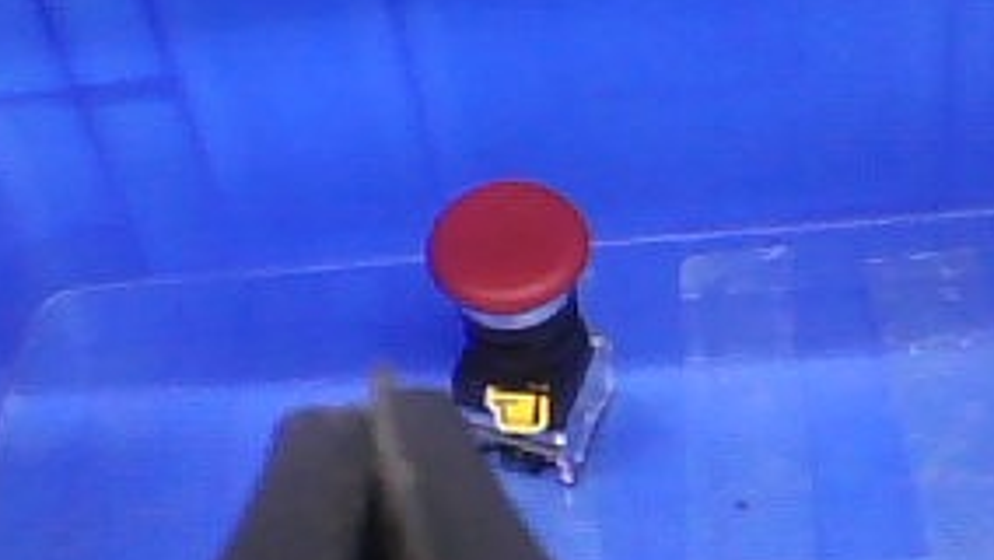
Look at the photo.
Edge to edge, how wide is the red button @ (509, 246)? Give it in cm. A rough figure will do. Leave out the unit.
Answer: 4
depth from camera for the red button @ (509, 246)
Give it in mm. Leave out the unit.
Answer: 406
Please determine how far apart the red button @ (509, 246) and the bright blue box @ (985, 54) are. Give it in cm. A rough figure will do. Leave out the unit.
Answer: 14
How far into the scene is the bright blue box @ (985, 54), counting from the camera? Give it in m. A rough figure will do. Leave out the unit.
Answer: 0.44
